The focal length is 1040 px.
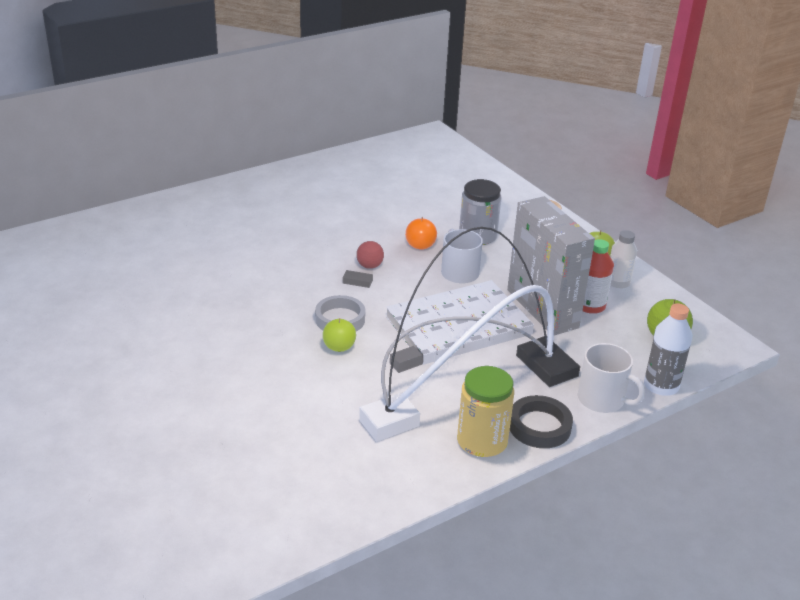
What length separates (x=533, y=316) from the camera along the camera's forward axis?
6.571ft

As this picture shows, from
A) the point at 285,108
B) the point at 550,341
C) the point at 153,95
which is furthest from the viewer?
the point at 285,108

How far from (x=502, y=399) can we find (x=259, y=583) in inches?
18.13

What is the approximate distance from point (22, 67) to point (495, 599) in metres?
2.989

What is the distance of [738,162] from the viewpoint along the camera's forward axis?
3517mm

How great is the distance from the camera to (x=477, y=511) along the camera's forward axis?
8.275ft

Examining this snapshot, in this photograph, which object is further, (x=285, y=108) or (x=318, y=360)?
(x=285, y=108)

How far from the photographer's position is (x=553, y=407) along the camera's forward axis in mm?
1762

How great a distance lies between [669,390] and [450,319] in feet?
1.366

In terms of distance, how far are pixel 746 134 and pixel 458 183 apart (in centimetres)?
148.1

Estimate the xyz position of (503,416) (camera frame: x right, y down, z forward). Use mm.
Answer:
(163, 184, 1635)

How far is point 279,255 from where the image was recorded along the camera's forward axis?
84.43 inches

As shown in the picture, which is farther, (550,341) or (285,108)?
(285,108)

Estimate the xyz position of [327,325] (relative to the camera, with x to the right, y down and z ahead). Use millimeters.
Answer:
(-131, 46, 1874)

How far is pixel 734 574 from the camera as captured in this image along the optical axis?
2394mm

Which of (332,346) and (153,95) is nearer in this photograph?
(332,346)

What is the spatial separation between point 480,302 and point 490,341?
107 mm

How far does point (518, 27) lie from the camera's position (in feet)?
15.046

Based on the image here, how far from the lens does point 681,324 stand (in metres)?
1.757

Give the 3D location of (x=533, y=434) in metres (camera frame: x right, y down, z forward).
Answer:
(0.219, 0.220, 1.697)

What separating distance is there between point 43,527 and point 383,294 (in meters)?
0.795

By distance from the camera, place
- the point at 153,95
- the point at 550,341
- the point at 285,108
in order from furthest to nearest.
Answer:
the point at 285,108
the point at 153,95
the point at 550,341

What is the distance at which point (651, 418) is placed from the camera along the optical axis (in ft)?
5.891
